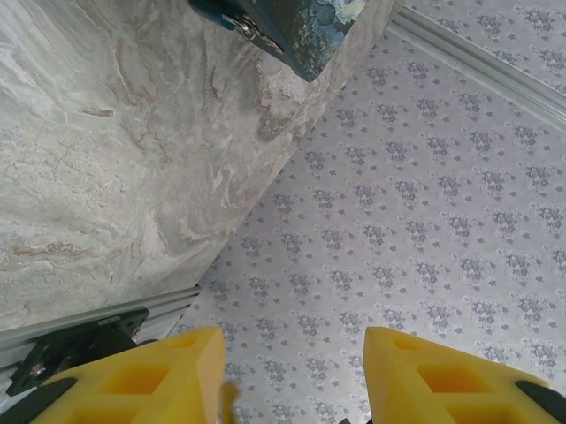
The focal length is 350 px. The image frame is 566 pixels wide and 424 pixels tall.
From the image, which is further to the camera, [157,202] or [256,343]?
[256,343]

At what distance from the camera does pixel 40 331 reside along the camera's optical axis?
0.33 m

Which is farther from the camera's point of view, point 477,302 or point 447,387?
point 477,302

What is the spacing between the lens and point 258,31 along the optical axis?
230mm

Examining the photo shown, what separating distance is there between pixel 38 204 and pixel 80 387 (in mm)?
220

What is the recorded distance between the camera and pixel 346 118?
0.76 metres

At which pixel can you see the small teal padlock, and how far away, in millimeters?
(232,16), 228 millimeters

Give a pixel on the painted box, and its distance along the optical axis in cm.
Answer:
(313, 26), 23.8 cm

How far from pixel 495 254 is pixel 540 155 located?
227 millimetres

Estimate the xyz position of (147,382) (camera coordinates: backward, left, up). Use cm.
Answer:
(-7.2, 2.9, -3.5)

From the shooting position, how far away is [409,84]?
0.75 metres

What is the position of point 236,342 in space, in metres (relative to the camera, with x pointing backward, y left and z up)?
(-0.733, 0.107, -0.275)

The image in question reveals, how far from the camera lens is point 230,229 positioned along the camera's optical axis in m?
0.66

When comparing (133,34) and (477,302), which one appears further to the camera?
(477,302)

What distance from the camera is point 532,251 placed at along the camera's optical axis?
68.5 cm

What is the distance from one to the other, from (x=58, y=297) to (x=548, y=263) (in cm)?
81.4

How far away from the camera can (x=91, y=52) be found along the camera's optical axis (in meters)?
0.20

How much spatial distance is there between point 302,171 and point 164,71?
517 mm

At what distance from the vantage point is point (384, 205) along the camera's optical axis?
2.398 ft

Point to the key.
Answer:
[227, 401]
